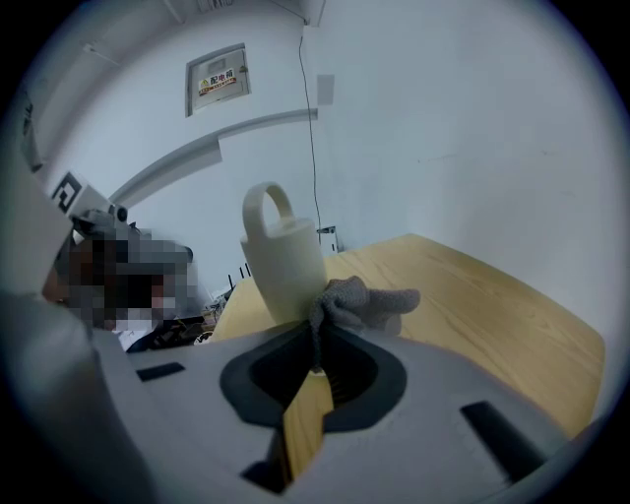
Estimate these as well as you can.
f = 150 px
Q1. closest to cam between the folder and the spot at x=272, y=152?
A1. I can't see the folder here.

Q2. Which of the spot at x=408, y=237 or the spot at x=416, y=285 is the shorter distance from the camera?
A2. Should be the spot at x=416, y=285.

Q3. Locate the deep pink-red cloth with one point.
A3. No deep pink-red cloth in view, so I can't say.

